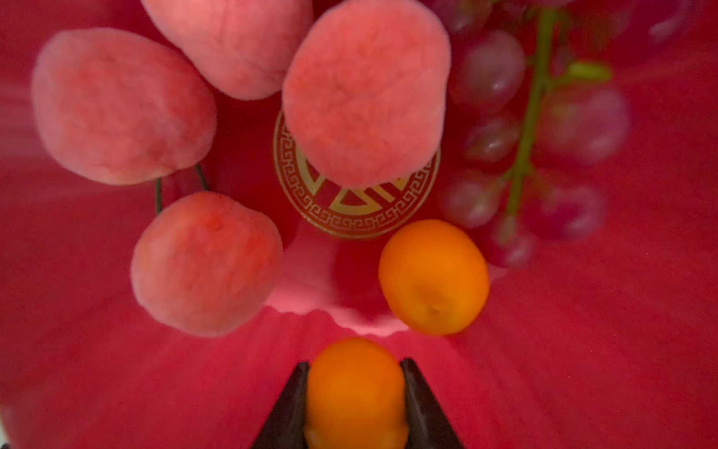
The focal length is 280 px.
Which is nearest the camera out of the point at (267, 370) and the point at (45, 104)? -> the point at (45, 104)
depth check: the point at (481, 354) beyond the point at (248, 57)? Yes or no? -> yes
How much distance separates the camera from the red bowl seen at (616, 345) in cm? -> 7.9 centimetres
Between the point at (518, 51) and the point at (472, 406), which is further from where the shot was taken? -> the point at (472, 406)
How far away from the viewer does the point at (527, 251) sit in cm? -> 8.5 centimetres
